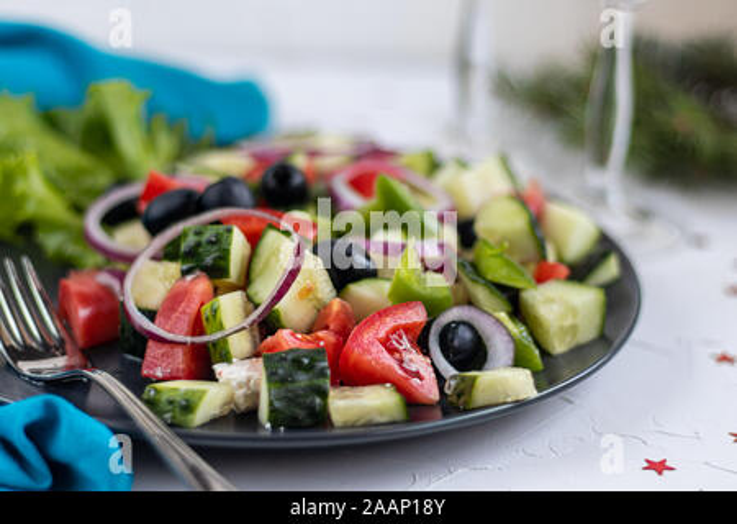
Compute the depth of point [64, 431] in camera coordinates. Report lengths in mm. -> 365
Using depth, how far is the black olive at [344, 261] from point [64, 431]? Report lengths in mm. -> 108
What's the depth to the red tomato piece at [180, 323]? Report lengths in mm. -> 407
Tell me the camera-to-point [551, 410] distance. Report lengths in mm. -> 414
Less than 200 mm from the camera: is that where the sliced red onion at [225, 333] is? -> no
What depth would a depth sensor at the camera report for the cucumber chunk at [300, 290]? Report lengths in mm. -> 410
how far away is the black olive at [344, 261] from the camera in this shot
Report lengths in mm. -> 423
